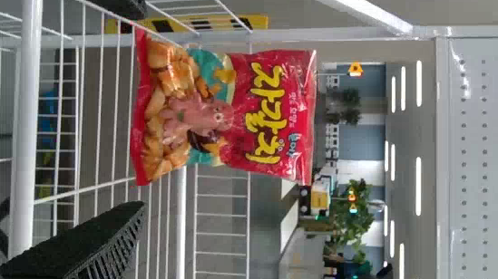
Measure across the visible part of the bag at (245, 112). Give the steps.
True size ~ 21.5 cm
Endpoints: (136, 107), (313, 116)
Size in the image = sqrt((313 - 136)**2 + (116 - 107)**2) = 177 px
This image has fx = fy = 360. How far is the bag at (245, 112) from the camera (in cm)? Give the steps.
Depth = focal length * true size / size in the image = 360 * 21.5 / 177 = 43.7 cm
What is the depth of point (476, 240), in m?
0.44
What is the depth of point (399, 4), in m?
1.45
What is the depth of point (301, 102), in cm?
45.1
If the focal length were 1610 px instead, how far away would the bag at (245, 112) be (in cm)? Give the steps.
Depth = focal length * true size / size in the image = 1610 * 21.5 / 177 = 195.6 cm
